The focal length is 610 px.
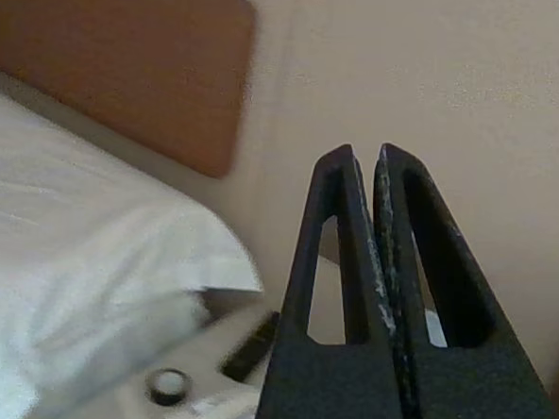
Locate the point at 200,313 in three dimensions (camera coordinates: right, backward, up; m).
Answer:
(-0.127, -1.014, -0.169)

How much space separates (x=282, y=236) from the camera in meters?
1.024

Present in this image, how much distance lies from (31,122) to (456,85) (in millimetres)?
769

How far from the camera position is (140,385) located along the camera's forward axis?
0.872m

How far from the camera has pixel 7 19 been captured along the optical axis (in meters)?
1.274

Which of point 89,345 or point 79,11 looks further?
point 79,11

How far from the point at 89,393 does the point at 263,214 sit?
1.228 feet

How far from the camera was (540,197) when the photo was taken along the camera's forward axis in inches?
29.51

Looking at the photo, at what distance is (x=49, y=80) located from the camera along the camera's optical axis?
123.6cm

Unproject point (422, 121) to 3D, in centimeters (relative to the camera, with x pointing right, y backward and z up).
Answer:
(19.6, -81.9, 12.0)

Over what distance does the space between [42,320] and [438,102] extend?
569 mm

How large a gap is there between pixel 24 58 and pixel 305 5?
67.6 cm

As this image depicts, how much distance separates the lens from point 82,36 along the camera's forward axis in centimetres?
115.1

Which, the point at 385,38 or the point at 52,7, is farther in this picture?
the point at 52,7

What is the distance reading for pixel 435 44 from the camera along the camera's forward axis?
2.561ft

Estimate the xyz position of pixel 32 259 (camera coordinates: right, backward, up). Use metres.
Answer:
(-0.309, -0.797, -0.063)

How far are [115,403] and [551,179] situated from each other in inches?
25.12

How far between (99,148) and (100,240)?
302mm

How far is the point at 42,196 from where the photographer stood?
93.2cm

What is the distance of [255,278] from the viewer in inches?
40.05
